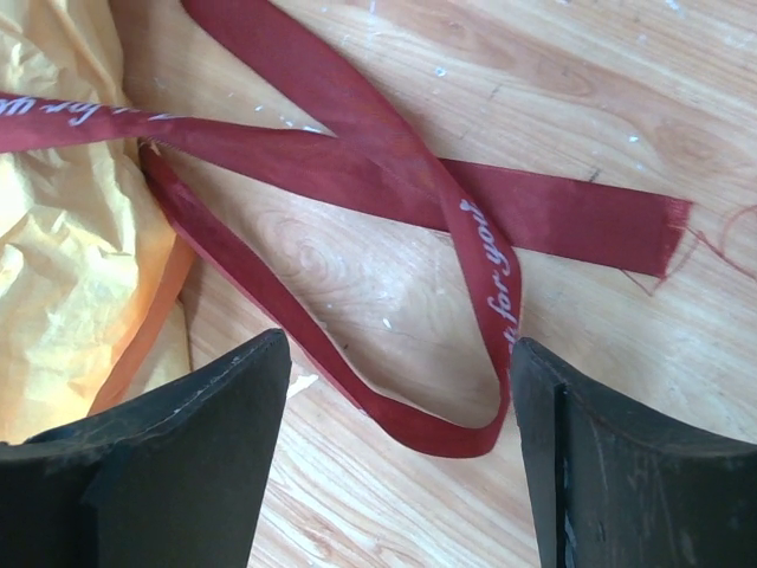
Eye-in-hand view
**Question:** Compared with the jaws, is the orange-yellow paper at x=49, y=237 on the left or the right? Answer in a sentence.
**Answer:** That's left.

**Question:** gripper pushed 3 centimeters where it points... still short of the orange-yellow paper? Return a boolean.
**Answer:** true

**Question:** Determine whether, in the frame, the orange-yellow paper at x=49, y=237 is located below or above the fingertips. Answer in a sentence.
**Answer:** In the frame, the orange-yellow paper at x=49, y=237 is above the fingertips.

